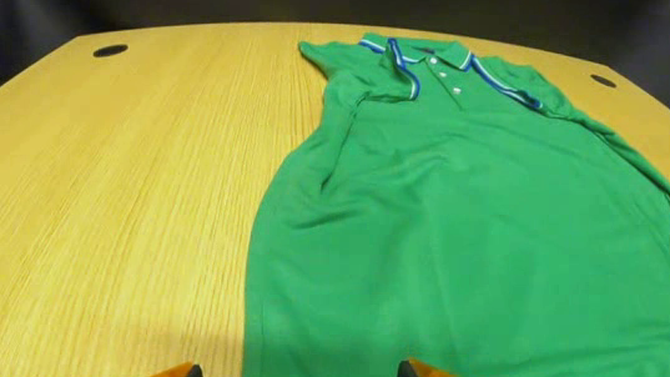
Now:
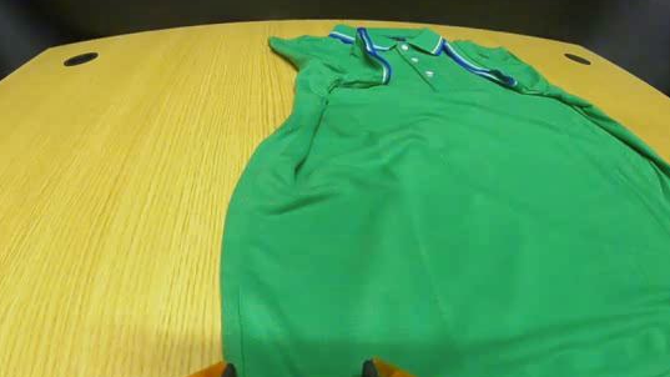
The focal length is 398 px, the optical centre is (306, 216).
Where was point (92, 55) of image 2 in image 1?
[122, 47]
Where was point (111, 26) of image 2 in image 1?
[142, 19]
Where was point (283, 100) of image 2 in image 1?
[312, 108]
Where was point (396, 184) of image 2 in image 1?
[418, 205]
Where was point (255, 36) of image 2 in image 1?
[285, 39]
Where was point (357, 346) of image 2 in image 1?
[371, 363]
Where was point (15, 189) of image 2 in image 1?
[42, 182]
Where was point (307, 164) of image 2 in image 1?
[333, 179]
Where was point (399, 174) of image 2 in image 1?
[422, 195]
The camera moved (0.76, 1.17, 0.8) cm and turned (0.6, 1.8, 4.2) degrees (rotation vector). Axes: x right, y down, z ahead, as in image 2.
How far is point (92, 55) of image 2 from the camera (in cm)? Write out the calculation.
In image 1: (122, 47)
Lens distortion: too large to triangulate
Depth by eye ≈ 47.7 cm
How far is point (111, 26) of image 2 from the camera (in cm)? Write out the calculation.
In image 1: (142, 19)
Lens distortion: too large to triangulate
Depth by eye ≈ 56.2 cm
